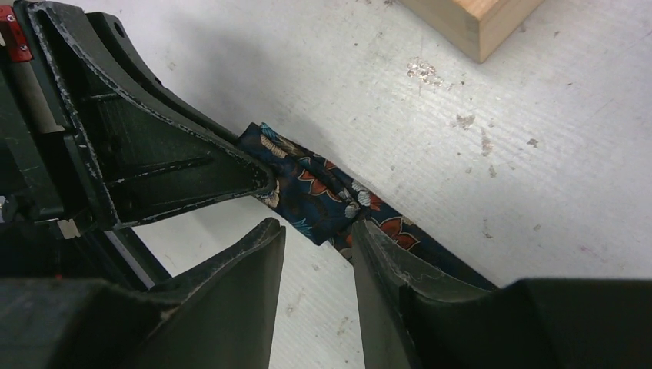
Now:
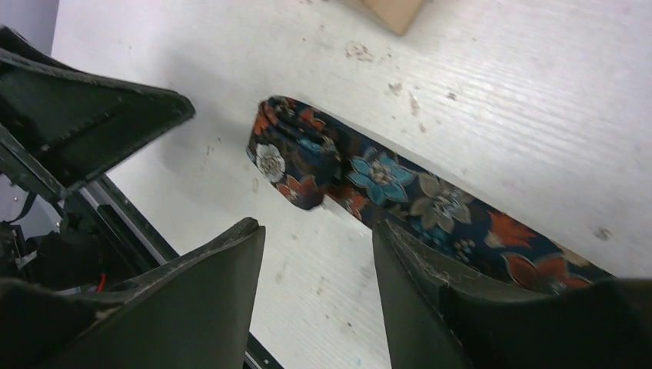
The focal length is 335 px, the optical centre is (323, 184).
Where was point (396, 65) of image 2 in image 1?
[469, 96]
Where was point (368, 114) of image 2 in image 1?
[427, 144]
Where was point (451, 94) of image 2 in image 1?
[533, 141]
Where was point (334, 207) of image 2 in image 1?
hidden
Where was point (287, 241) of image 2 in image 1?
[306, 270]
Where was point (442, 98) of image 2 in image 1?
[521, 143]
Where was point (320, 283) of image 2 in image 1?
[342, 323]
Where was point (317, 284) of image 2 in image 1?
[338, 324]
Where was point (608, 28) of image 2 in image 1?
out of view
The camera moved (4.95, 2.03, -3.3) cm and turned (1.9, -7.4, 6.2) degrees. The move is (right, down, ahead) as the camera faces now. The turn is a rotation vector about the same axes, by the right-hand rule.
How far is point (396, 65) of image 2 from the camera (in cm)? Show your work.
Same point in image 1: (469, 96)
Lens distortion: small
Corrected for the turn = (469, 96) rotated by (-1.9, 7.4, -6.2) degrees = (511, 84)
Parallax in x = 511 - 396 = 115 px
Pixels from centre = 511 - 323 = 188 px
Depth = (focal length × move right - pixels from centre × move ahead) / parallax = (335 × 4.95 - 188 × (-3.3)) / 115 = (1658.25 - (-620.4)) / 115 = 2278.65 / 115 = 19.8 cm
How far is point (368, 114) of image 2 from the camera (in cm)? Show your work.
Same point in image 1: (427, 144)
Lens distortion: small
Corrected for the turn = (427, 144) rotated by (-1.9, 7.4, -6.2) degrees = (471, 140)
Parallax in x = 471 - 368 = 103 px
Pixels from centre = 471 - 323 = 148 px
Depth = (focal length × move right - pixels from centre × move ahead) / parallax = (335 × 4.95 - 148 × (-3.3)) / 103 = (1658.25 - (-488.4)) / 103 = 2146.65 / 103 = 20.8 cm
